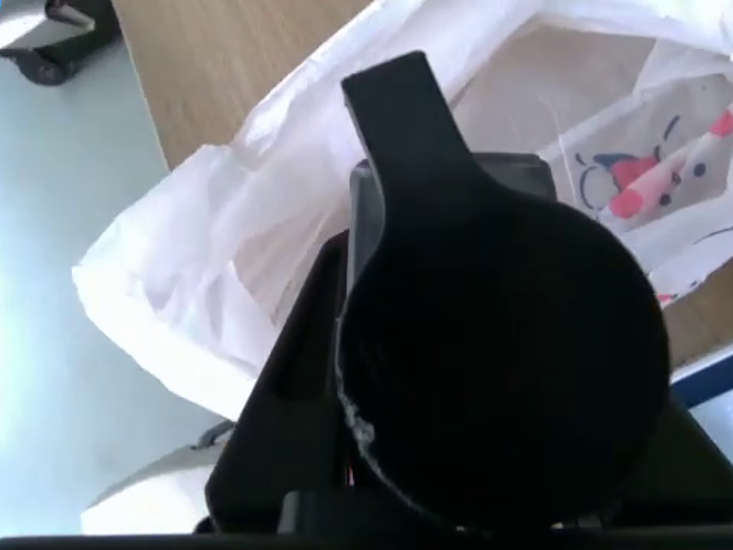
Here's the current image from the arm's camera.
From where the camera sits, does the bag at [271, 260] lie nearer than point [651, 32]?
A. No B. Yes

A

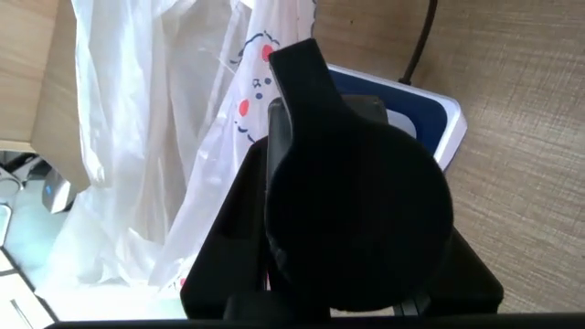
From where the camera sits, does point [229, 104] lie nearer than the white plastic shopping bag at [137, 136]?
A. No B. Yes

B

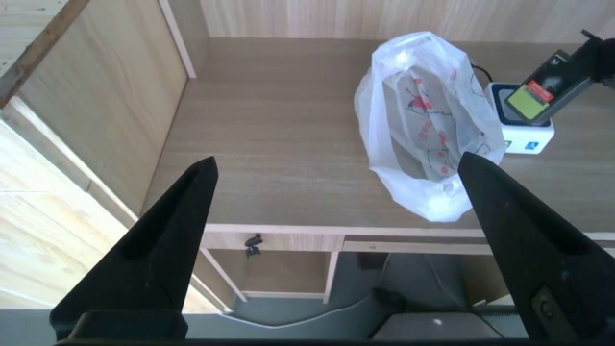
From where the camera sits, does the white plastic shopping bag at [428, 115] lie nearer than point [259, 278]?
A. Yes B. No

A

